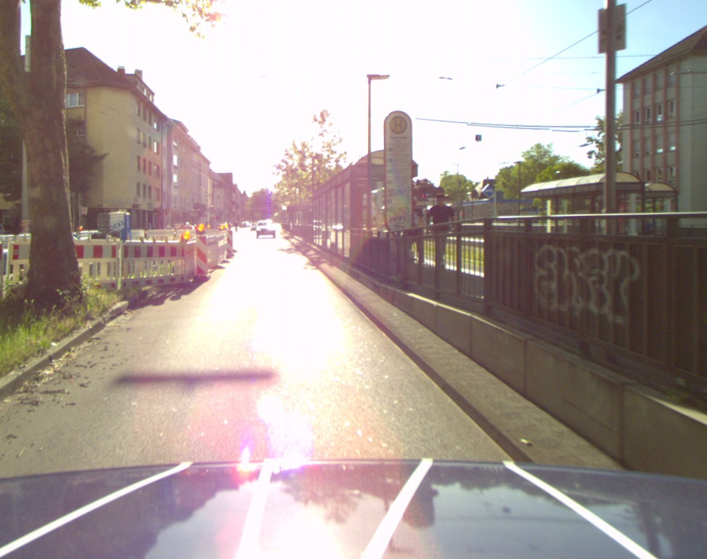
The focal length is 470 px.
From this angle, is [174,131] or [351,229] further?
[174,131]

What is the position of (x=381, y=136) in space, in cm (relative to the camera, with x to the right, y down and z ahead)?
(43, -260, 847)

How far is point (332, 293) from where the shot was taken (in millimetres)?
10332

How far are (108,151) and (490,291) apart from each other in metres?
42.8

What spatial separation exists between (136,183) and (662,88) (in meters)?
53.9

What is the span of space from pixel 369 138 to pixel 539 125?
1696 cm

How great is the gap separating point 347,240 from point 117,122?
118 feet

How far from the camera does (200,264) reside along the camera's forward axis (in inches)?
471

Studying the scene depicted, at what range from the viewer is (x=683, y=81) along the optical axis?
164 ft

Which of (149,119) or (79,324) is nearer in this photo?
(79,324)

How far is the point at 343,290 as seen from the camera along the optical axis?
1014 centimetres

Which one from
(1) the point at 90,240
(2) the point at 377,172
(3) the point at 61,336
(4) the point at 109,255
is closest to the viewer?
(3) the point at 61,336

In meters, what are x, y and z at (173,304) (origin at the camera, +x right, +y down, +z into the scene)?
(-3.67, 0.52, 8.99)

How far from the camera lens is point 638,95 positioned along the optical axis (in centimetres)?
5522

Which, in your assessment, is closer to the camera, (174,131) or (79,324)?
(79,324)

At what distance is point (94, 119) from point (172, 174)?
1823cm

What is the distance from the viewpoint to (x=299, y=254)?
20477 mm

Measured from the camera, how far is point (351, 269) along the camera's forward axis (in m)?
12.2

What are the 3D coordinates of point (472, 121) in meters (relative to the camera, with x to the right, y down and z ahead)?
(5.69, -7.99, 24.18)

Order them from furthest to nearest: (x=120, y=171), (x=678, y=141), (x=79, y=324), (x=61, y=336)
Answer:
(x=678, y=141), (x=120, y=171), (x=79, y=324), (x=61, y=336)

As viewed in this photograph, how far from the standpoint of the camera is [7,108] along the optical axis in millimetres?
5260

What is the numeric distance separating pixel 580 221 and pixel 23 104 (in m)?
23.5

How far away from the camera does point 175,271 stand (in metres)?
12.9
